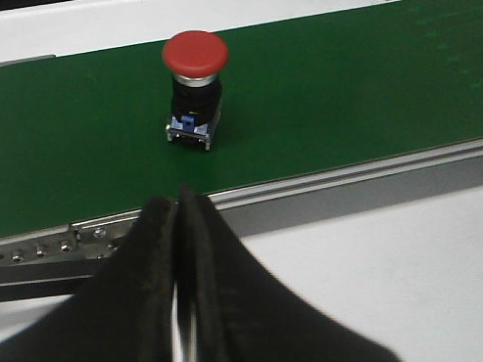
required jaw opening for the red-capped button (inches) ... 1.4
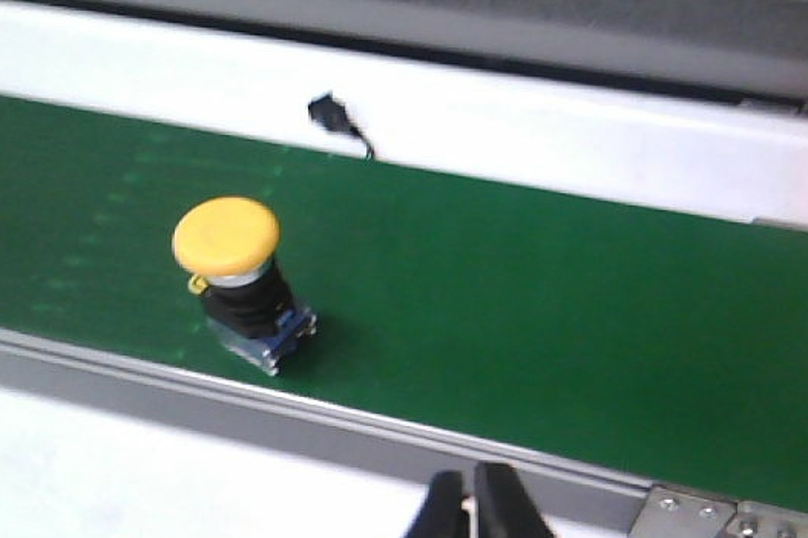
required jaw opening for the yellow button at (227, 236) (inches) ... 1.4
